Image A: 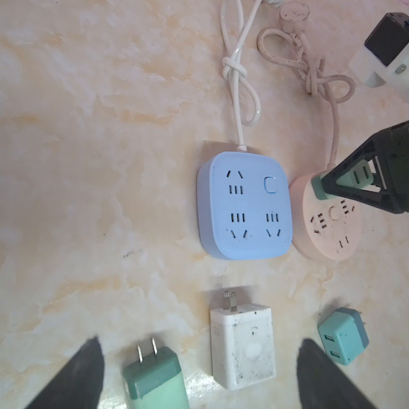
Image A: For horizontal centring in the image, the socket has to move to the left.
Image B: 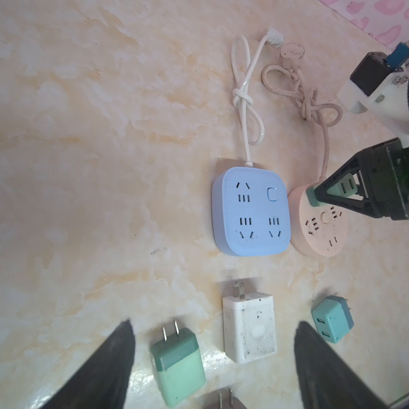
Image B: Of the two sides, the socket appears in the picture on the right.
